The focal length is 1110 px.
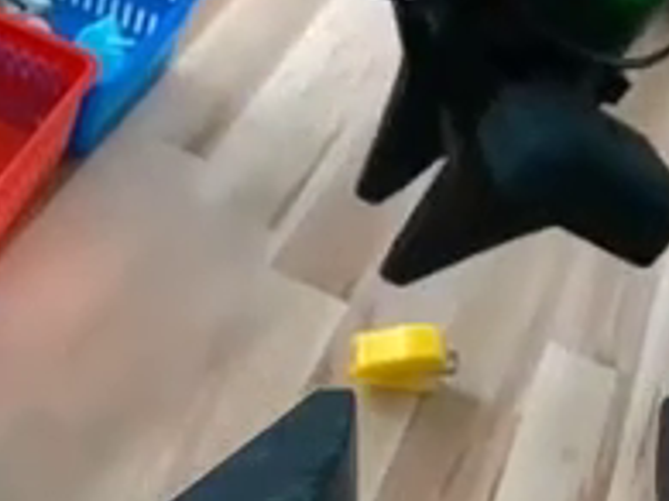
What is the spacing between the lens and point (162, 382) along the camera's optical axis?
44.1 cm

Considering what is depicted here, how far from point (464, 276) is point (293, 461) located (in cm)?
43.4

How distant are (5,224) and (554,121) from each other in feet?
0.774

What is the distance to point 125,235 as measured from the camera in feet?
1.597

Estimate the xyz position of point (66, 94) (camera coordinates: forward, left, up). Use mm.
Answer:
(435, 102, 60)

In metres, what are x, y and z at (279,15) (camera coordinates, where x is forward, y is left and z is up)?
(0.619, 0.029, 0.129)

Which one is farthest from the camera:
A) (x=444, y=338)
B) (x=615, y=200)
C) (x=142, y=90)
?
(x=142, y=90)

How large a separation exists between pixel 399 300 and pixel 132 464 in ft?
0.476

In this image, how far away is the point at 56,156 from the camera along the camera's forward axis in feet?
1.529

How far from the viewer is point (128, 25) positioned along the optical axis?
564mm

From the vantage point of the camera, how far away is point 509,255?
1.751 ft

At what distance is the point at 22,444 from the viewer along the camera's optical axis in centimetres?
41.0

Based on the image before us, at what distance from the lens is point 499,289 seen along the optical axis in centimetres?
51.8

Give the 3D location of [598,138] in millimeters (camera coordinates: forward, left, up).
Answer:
(310, -75, 31)

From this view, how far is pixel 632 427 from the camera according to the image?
479mm

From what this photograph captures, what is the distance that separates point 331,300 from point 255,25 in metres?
0.191

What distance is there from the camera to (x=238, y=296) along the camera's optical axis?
47.9 cm

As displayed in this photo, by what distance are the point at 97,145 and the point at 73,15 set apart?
0.086 m

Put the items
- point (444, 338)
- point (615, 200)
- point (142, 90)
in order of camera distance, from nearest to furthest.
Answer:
point (615, 200) < point (444, 338) < point (142, 90)

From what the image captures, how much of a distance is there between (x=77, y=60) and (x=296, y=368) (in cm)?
15.1

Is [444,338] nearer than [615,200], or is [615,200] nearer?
[615,200]

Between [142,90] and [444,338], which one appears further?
[142,90]
